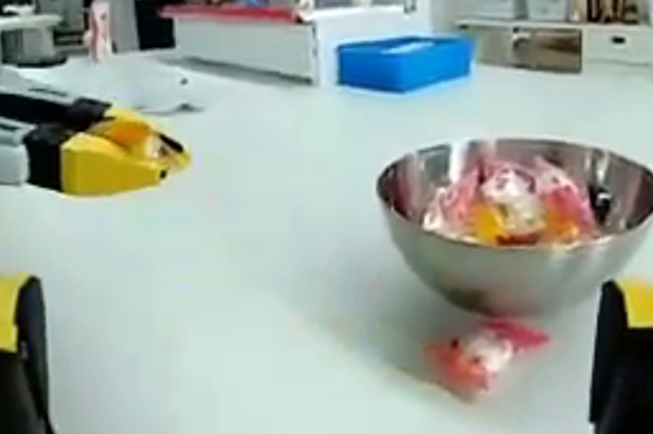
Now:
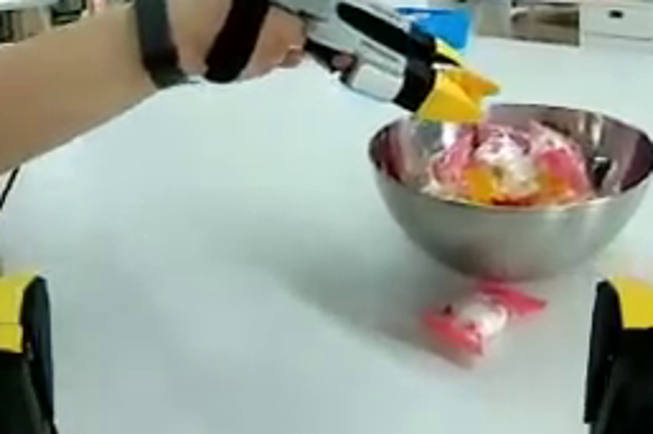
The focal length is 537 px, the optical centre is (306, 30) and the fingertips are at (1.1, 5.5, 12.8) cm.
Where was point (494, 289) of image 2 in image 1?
[499, 324]
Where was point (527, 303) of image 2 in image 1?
[531, 338]
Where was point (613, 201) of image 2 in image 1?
[618, 239]
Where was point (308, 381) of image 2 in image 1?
[316, 412]
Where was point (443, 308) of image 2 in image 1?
[449, 341]
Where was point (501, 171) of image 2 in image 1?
[507, 208]
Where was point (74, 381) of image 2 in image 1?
[79, 405]
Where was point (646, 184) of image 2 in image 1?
[651, 220]
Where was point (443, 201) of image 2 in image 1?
[449, 240]
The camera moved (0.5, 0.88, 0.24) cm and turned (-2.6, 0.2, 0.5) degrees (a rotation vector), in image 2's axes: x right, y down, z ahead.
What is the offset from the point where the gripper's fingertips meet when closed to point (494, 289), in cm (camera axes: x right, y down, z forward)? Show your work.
Match in image 1: (499, 324)
Lens distortion: too large to triangulate
Estimated depth ≈ 29.6 cm
Right of the camera ≈ 11.9 cm
Down from the camera ≈ 16.4 cm
From the fingertips = (right, down, depth) − fingertips = (11.9, 16.4, 29.6) − (1.1, 5.5, 12.8) = (10.8, 10.9, 16.8) cm
Between the fingers? no
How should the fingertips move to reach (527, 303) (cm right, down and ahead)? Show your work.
Match in image 1: (531, 338)
Lens distortion: too large to triangulate
Estimated depth ≈ 27.8 cm
Right of the camera ≈ 13.5 cm
Down from the camera ≈ 16.8 cm
From the fingertips = (right, down, depth) − fingertips = (13.5, 16.8, 27.8) − (1.1, 5.5, 12.8) = (12.4, 11.3, 15.0) cm
Between the fingers? no
